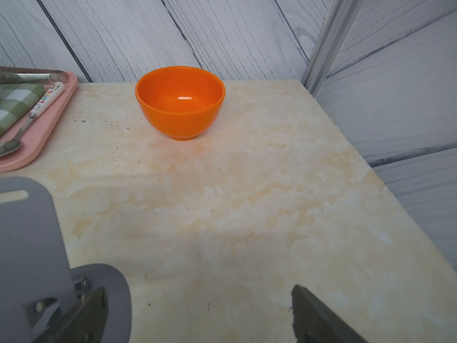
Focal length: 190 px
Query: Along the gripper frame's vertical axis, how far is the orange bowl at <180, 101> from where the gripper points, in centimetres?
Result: Up by 6 centimetres
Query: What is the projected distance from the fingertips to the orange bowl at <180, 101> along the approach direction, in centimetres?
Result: Approximately 23 centimetres
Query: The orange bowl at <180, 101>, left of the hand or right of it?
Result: Left
